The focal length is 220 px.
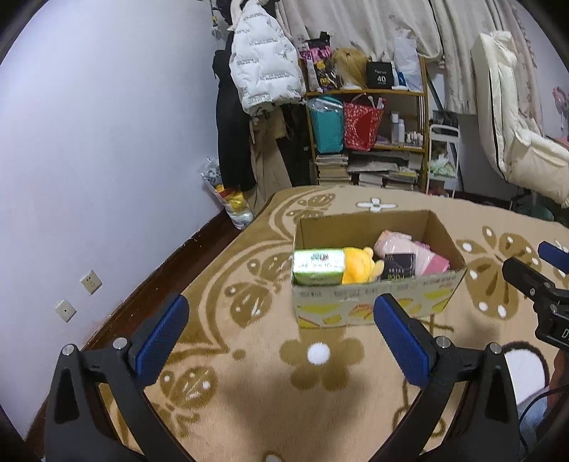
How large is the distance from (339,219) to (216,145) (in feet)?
3.903

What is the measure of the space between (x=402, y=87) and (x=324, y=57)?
0.440 m

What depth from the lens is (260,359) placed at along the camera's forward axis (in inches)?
10.87

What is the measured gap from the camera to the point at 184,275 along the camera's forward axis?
1.174 m

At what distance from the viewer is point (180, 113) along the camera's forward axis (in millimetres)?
1010

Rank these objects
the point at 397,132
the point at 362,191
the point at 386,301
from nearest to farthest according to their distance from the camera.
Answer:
the point at 386,301 → the point at 362,191 → the point at 397,132

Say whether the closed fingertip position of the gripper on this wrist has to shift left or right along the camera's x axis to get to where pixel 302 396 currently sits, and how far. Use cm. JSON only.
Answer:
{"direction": "right", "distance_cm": 2.7}

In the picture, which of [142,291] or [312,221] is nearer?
[312,221]

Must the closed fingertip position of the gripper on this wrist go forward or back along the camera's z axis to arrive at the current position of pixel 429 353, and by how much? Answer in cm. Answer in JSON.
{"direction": "back", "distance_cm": 7.5}

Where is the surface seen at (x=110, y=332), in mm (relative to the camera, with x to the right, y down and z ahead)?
(-862, 506, 765)

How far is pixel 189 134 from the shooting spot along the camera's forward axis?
3.589 feet

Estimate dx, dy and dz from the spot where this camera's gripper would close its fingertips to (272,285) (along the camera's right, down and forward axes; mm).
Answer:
(-16, 65, 271)

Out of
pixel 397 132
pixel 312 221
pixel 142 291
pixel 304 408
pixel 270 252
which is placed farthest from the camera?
pixel 397 132

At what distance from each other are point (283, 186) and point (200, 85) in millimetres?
848

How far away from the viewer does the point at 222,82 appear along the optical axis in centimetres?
93.3

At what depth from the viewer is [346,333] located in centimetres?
29.3

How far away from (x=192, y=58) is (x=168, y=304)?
1.486 metres

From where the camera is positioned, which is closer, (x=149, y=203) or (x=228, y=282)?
(x=228, y=282)

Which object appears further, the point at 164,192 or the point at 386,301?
the point at 164,192

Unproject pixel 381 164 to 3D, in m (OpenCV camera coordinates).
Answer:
(0.594, -0.398, 1.161)

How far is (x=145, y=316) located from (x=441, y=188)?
1.923 m

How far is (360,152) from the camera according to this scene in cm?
119.3

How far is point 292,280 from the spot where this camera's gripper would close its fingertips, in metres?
0.129

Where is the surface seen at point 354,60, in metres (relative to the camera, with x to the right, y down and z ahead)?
(0.392, -0.918, 0.855)

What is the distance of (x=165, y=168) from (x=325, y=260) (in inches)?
43.29

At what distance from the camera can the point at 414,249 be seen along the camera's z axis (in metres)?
0.288

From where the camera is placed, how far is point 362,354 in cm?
25.8
